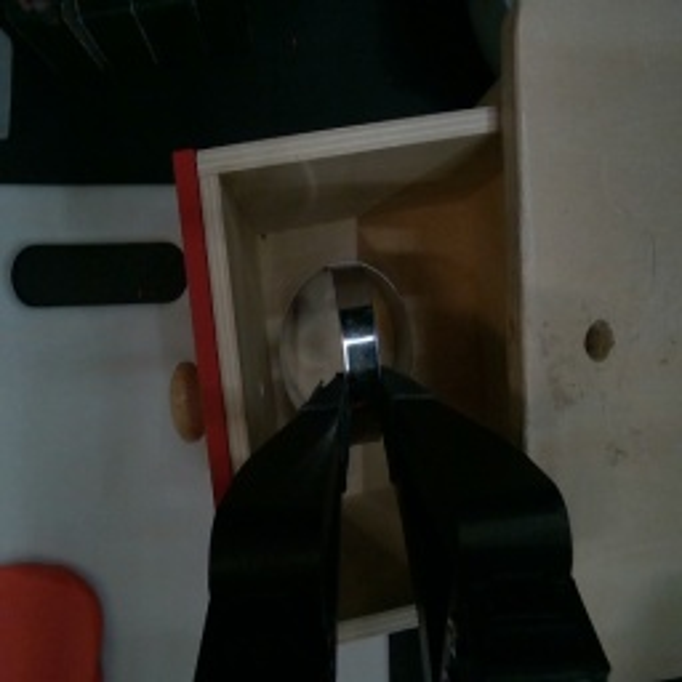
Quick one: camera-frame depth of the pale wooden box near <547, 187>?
Estimated at 112mm.
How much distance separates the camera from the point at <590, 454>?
Its depth is about 114mm.
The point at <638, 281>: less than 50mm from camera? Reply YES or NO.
NO
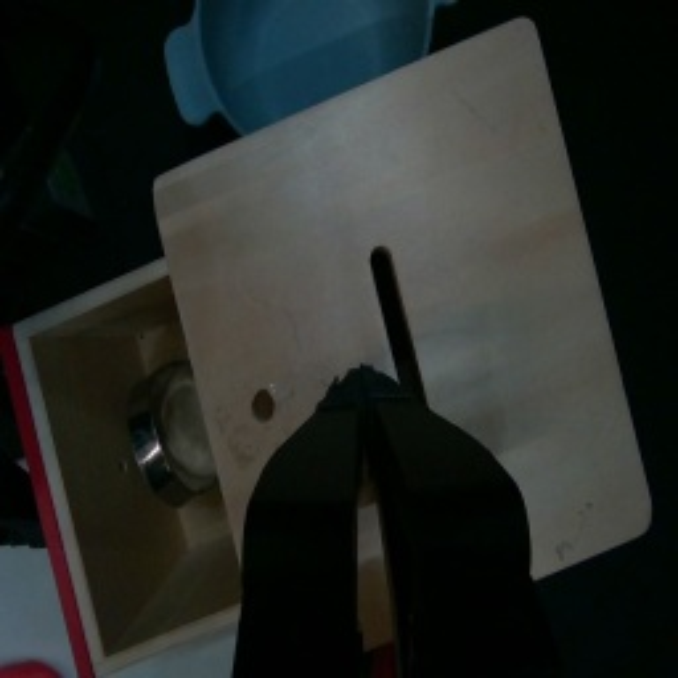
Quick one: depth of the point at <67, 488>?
Estimated at 179mm.
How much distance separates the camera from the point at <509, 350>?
Its depth is about 147mm.
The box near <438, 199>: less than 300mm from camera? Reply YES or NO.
YES
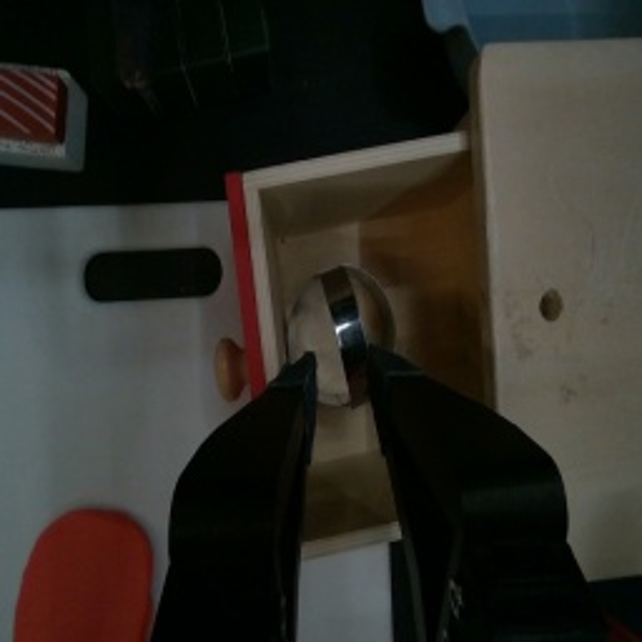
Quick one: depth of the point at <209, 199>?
Estimated at 240mm.
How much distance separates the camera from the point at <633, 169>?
Its depth is about 143mm.
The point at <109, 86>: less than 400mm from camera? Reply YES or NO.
YES
